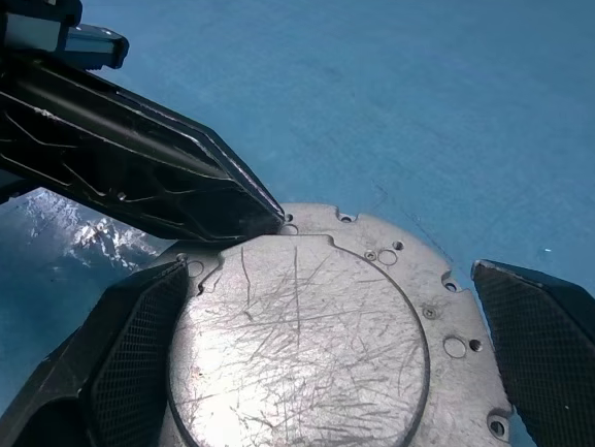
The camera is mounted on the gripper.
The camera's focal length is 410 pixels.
Of pixel (x=135, y=407) and pixel (x=262, y=73), the one nearer the lens is pixel (x=135, y=407).
The lid near (x=298, y=352) lies at roughly 8.4 cm from the camera.
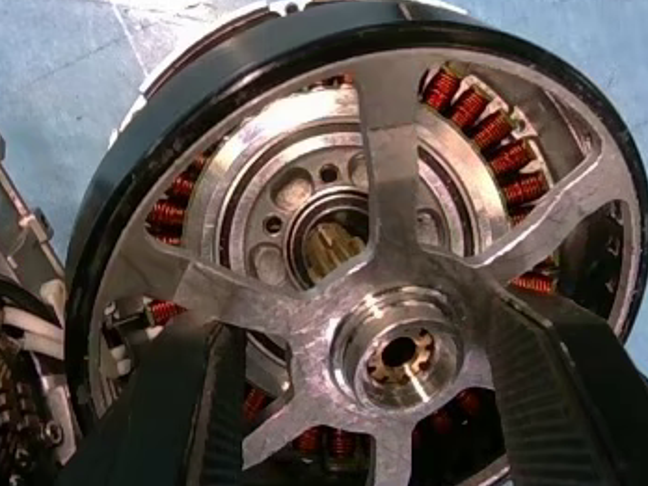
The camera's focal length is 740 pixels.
Of pixel (x=135, y=477) and pixel (x=19, y=434), the one nearer the lens is pixel (x=135, y=477).
The spoked rotor near (x=390, y=166) lies at roughly 9.3 cm from the camera.
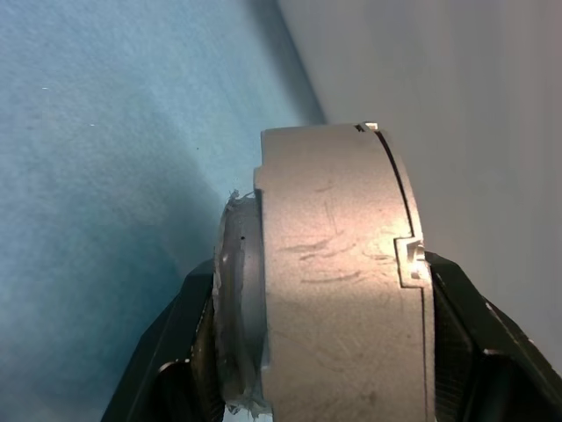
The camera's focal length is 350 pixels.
Of the motor housing near (x=342, y=290) and pixel (x=10, y=83), the one nearer the lens is the motor housing near (x=342, y=290).
Pixel (x=379, y=327) lies at roughly 6.2 cm from the camera.
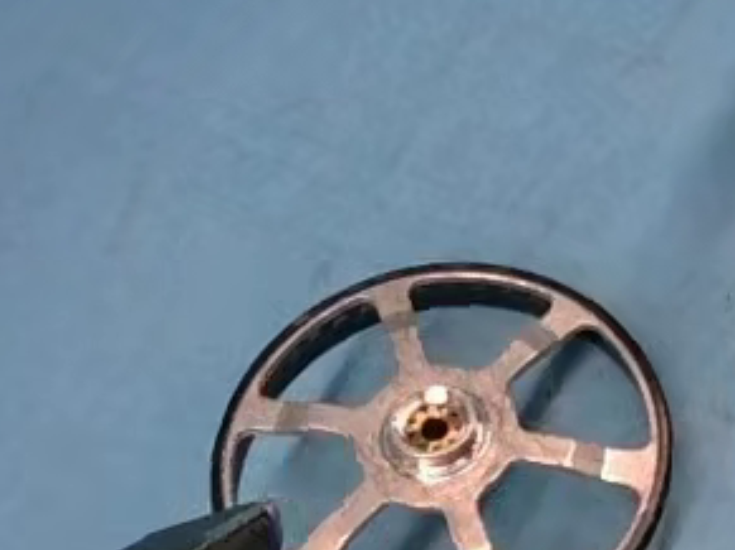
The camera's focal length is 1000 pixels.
Of pixel (x=380, y=112) and the rotor near (x=440, y=465), the one nearer the lens is the rotor near (x=440, y=465).
Pixel (x=599, y=379) lies at roughly 18.3 cm from the camera.
